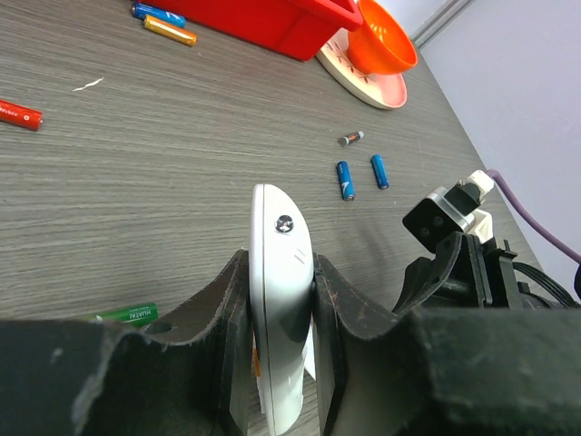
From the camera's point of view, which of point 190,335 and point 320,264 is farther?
point 320,264

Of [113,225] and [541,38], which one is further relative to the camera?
[541,38]

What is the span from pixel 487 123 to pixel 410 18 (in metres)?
0.27

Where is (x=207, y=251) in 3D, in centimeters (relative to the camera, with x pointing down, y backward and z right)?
(2.0, -22.6, -5.3)

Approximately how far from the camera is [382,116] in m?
0.48

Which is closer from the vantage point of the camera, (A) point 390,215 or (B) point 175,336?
(B) point 175,336

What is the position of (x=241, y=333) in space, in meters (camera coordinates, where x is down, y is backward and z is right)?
(0.032, -0.099, -0.014)

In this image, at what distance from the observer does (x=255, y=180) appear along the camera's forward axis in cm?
28.1

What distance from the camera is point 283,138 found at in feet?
1.08

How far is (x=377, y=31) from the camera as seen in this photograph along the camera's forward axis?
48.5 cm

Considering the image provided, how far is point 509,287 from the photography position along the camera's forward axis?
0.21 metres

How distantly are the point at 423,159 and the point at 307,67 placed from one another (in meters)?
0.21

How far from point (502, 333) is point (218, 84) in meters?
0.31

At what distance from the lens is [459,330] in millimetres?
33

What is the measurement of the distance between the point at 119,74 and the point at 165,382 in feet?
0.83

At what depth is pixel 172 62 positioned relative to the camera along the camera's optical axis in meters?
0.28

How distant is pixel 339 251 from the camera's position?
0.999ft
